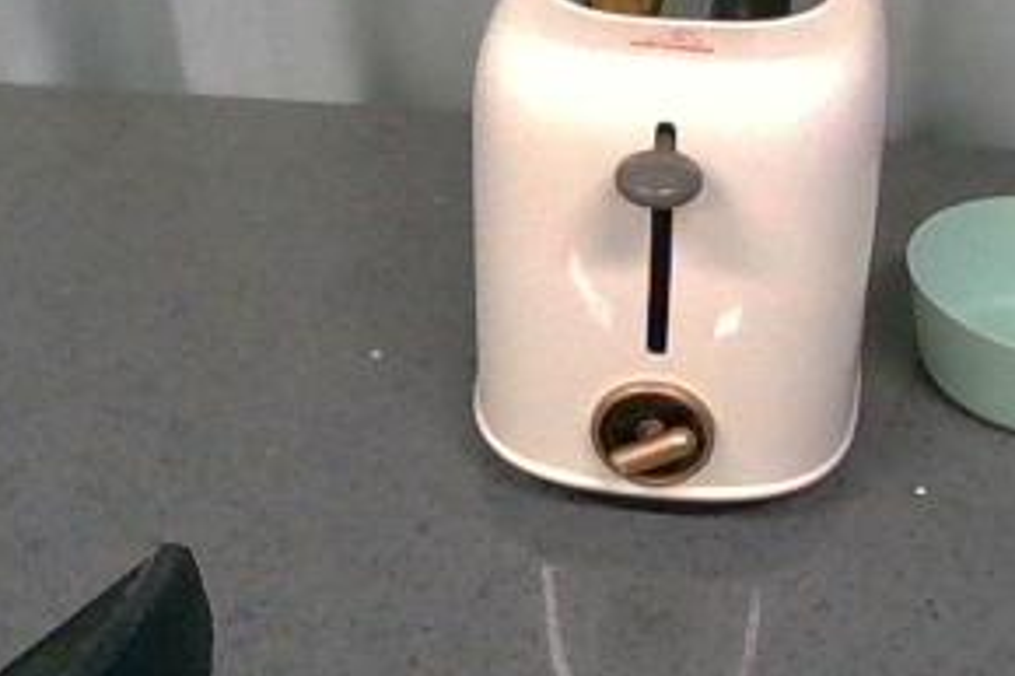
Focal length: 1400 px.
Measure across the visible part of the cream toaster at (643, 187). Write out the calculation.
Physical size ≈ 12.2 cm
Edges: (474, 187), (876, 187)
Apparent size = 876 − 474 = 402 px
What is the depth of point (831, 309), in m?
0.430
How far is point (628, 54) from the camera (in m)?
0.399
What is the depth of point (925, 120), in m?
0.754
